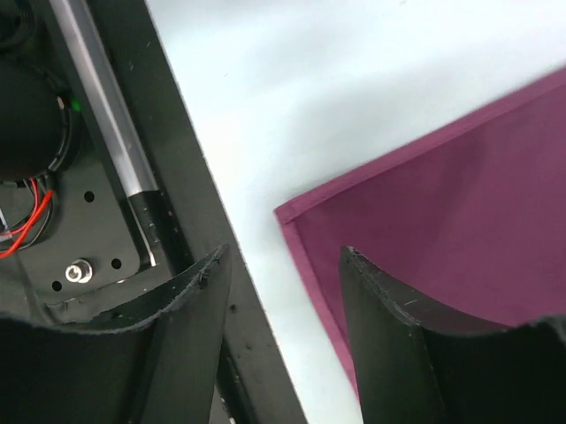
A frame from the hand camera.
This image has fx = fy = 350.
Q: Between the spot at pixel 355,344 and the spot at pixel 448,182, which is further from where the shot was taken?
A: The spot at pixel 448,182.
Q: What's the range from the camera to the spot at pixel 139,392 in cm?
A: 6 cm.
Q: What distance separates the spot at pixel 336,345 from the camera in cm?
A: 20 cm.
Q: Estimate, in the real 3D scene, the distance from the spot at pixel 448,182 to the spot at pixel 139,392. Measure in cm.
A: 17 cm.
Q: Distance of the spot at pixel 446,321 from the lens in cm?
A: 7 cm.
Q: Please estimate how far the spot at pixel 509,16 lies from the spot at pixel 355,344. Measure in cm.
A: 18 cm.
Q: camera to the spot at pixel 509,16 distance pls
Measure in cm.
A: 17 cm.
